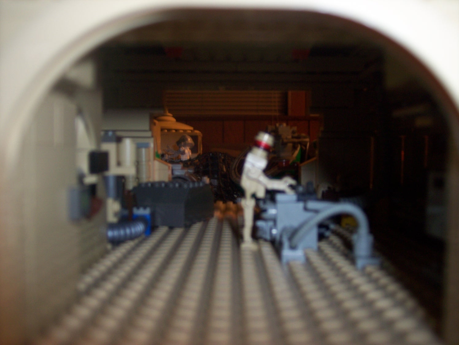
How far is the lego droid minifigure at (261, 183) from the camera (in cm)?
21.0
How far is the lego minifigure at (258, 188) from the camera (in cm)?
21.0
